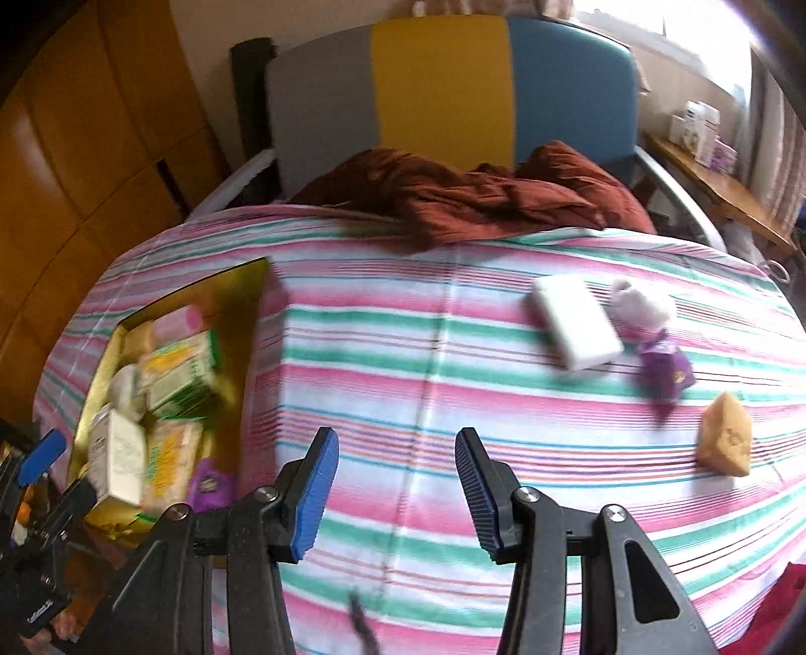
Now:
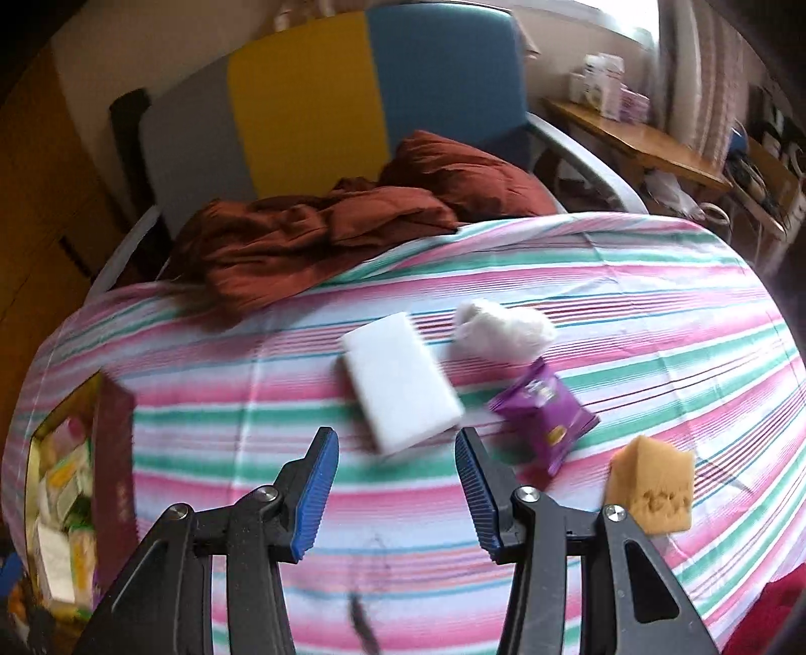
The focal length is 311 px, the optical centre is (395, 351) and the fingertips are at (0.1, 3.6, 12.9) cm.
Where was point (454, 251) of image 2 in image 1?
[600, 243]
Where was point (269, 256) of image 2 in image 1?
[463, 204]
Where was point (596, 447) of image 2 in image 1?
[692, 401]
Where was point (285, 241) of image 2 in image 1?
[477, 196]
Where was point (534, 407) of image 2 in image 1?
[666, 354]
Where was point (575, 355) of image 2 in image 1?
[679, 337]
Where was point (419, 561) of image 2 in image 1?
[588, 457]
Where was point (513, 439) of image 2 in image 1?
[646, 379]
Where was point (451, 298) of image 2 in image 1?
[599, 276]
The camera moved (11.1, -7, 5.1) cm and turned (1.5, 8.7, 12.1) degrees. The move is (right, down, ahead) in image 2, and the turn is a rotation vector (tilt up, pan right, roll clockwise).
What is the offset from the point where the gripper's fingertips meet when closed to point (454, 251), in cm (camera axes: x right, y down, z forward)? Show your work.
Same point in image 1: (600, 243)
Lens distortion: too large to triangulate
Depth by eye ≈ 28.1 cm
Right of the camera ≈ 5.5 cm
Down from the camera ≈ -9.6 cm
From the fingertips = (right, down, depth) − fingertips = (5.5, -9.6, 28.1) − (0.1, 3.6, 12.9) = (5.4, -13.2, 15.2) cm
Between the fingers? no
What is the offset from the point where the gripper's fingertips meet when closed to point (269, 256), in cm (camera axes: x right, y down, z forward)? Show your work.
Same point in image 1: (463, 204)
Lens distortion: too large to triangulate
Depth by eye ≈ 26.5 cm
Right of the camera ≈ -11.9 cm
Down from the camera ≈ -9.0 cm
From the fingertips = (right, down, depth) − fingertips = (-11.9, -9.0, 26.5) − (0.1, 3.6, 12.9) = (-12.0, -12.6, 13.6) cm
Between the fingers? no
